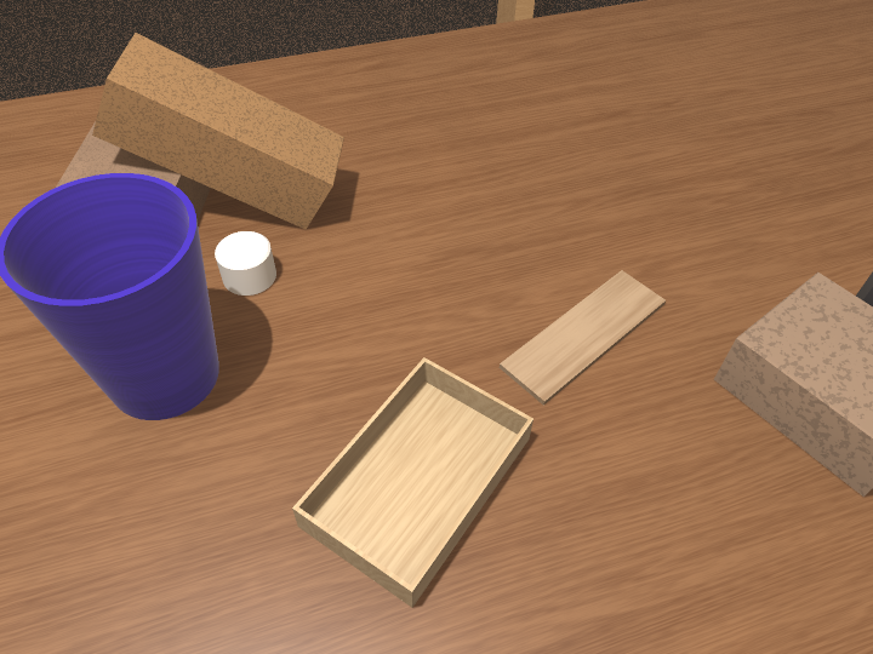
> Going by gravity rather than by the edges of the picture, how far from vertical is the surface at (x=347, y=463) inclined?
2°.
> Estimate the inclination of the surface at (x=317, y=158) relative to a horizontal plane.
29°.
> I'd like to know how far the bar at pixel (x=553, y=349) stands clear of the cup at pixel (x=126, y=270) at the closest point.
5.6 inches.
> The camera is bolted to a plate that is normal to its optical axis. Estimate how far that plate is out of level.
39°.
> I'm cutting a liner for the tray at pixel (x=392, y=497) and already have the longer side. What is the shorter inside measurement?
2.3 inches.
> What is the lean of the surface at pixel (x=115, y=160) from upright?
90°.
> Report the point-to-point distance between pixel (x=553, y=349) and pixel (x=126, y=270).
8.5 inches.
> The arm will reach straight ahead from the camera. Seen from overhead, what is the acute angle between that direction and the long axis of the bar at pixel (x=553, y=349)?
46°.
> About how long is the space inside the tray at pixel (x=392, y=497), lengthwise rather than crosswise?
3.7 inches.
